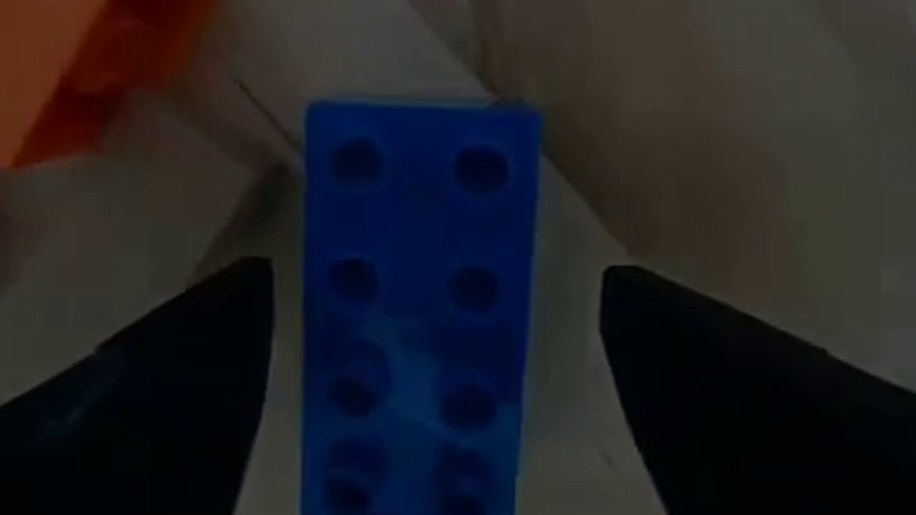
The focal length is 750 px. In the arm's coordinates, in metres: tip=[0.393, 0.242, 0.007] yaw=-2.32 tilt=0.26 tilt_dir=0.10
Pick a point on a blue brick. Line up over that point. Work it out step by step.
Blue brick: at (415, 319)
Spot straight below the gripper: (449, 286)
Gap right in the picture ≈ -0.004 m
Gap up in the picture ≈ -0.002 m
Picture right, in the arm's axes = (cos(yaw), sin(yaw)) = (cos(-2.32), sin(-2.32)) = (-0.681, -0.732)
Picture up, in the arm's axes = (-sin(yaw), cos(yaw)) = (0.732, -0.681)
Move = gap right × picture right + gap up × picture up = -0.004 × (-0.681, -0.732) + (-0.002) × (0.732, -0.681) = (0.001, 0.004) m
Target = tip + move = (0.393, 0.242) + (0.001, 0.004) = (0.394, 0.246) m
Distance to move = √(0.001² + 0.004²) = 0.004 m
Lined up before the move (within 0.02 m)? 0.004 < 0.02, so yes
